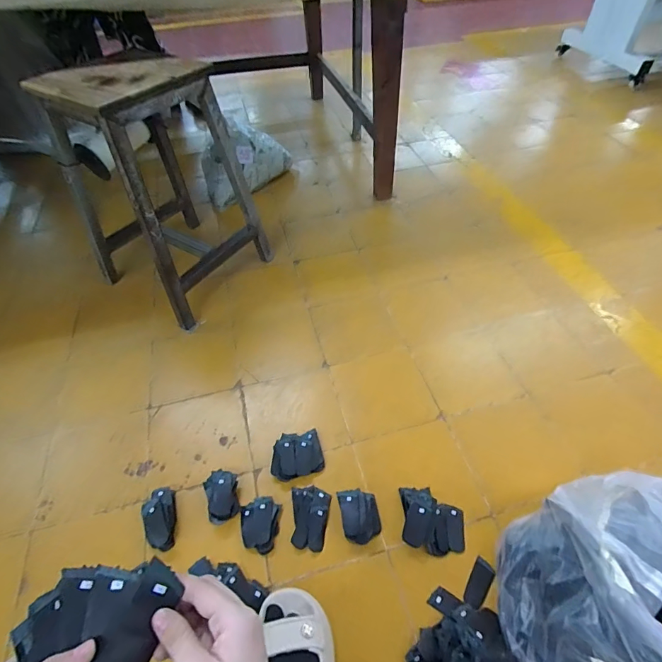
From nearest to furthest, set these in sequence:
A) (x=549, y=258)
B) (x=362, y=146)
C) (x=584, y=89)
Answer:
(x=549, y=258), (x=362, y=146), (x=584, y=89)

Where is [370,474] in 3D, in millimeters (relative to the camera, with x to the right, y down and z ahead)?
(75, 270, 778)

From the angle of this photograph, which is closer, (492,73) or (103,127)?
(103,127)

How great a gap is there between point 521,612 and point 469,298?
0.675 m

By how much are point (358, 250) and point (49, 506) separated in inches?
36.08

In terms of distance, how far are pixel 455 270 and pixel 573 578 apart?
754mm

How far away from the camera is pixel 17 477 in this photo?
78.1 cm

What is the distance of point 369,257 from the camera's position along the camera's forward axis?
1.153 metres

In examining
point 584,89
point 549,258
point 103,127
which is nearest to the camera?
point 103,127

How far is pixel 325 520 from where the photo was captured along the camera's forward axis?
2.368 ft

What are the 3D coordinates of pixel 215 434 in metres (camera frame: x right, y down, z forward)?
(-0.233, 0.208, 0.827)

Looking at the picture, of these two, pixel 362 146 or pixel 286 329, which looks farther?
pixel 362 146

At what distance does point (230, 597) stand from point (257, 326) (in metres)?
0.747

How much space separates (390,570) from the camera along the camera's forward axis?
678 millimetres

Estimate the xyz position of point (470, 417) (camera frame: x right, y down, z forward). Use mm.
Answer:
(287, 177, 839)

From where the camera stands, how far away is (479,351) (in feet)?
3.096

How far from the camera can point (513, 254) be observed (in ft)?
3.910

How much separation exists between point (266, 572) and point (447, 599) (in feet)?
0.947

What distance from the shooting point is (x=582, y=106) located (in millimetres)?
1932

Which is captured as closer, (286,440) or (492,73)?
(286,440)

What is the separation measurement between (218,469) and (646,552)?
27.45 inches

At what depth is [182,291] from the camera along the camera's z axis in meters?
0.946

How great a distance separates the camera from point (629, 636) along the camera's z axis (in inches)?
19.25
